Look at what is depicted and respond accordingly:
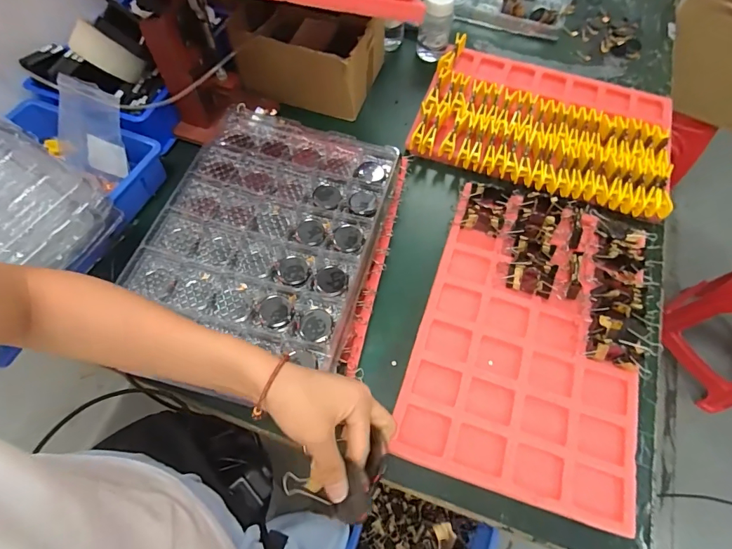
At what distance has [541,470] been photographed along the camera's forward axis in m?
0.543

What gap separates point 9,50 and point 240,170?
1.467 feet

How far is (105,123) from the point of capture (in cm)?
76.8

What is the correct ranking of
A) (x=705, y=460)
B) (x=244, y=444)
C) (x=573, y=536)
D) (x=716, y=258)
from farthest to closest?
(x=716, y=258) → (x=705, y=460) → (x=244, y=444) → (x=573, y=536)

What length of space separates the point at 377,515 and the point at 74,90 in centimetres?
117.6

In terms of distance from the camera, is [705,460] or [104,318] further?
[705,460]

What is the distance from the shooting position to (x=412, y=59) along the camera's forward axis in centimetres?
102.9

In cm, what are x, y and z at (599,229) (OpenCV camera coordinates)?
(41.6, -7.9, 73.2)

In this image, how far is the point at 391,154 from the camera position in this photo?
69.9cm

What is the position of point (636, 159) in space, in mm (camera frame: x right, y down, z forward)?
(507, -216, 772)

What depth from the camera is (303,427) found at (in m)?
0.310

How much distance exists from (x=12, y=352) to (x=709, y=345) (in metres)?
1.959

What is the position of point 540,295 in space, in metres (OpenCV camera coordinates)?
(0.283, 0.034, 0.669)

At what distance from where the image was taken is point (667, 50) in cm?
101.8

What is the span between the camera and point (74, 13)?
78.4 centimetres

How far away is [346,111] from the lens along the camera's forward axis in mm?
887

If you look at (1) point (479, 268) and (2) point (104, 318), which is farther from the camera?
(1) point (479, 268)

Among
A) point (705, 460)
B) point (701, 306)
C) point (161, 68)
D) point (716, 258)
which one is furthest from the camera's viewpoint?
point (716, 258)

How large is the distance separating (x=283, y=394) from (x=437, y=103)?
0.722m

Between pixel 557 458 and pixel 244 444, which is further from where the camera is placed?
pixel 244 444

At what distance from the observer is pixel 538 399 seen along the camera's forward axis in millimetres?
594

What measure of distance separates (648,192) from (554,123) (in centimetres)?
21.8

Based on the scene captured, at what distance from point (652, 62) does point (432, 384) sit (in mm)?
1006
